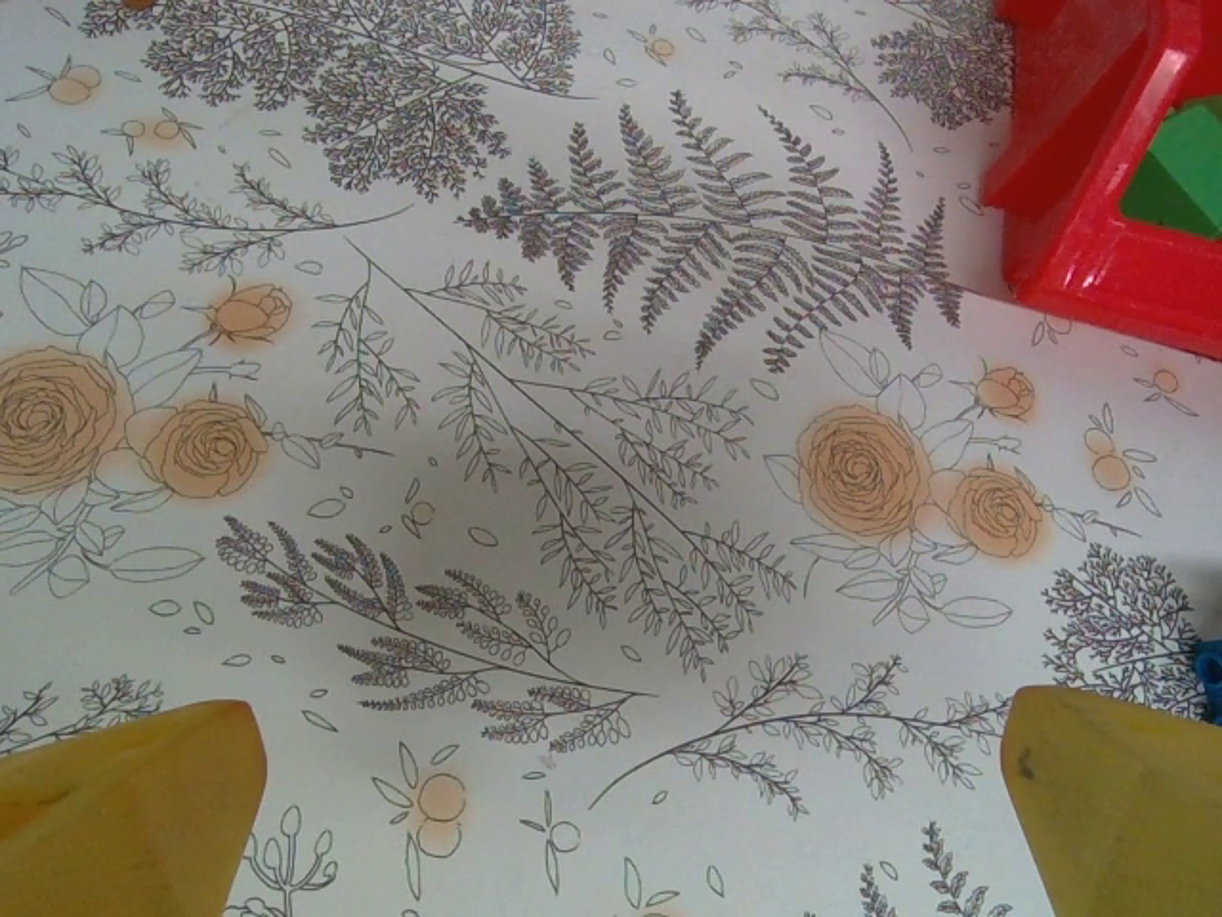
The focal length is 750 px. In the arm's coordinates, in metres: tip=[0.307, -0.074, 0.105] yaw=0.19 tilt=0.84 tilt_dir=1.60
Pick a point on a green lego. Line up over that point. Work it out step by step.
Green lego: at (1173, 191)
Spot straight below the gripper: (564, 742)
Offset right in the image: about 0.177 m
Offset up in the image: about 0.152 m
Image right, in the arm's axes = (cos(yaw), sin(yaw)) = (cos(0.19), sin(0.19)) = (0.982, 0.189)
Image up, in the arm's axes = (-sin(yaw), cos(yaw)) = (-0.189, 0.982)
Move = offset right * image right + offset up * image up = 0.177 * (0.982, 0.189) + 0.152 * (-0.189, 0.982) = (0.145, 0.183) m
Target = tip + move = (0.307, -0.074) + (0.145, 0.183) = (0.452, 0.109) m
Distance to move = sqrt(0.145^2 + 0.183^2) = 0.233 m
Lined up to begin with (within 0.02 m)? 0.233 >= 0.02, so no
